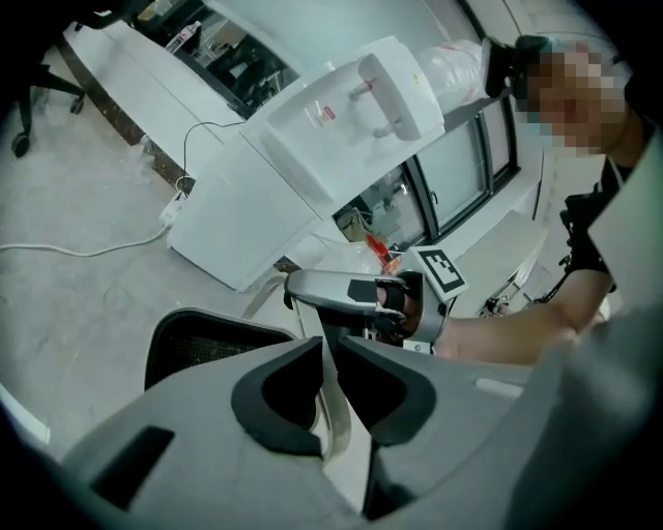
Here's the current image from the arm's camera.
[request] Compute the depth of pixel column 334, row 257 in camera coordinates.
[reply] 70.1 centimetres.
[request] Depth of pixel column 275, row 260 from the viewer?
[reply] 44.8 centimetres.
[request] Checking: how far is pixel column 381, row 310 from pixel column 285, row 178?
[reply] 33.6 centimetres.
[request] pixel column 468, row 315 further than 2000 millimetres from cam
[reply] No.
